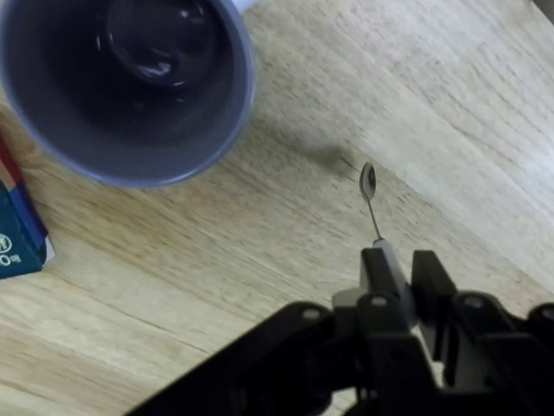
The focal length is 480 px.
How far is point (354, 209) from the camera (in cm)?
35.4
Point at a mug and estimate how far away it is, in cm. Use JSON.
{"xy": [138, 133], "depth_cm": 22.1}
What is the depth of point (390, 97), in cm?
32.0
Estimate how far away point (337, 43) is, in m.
0.298
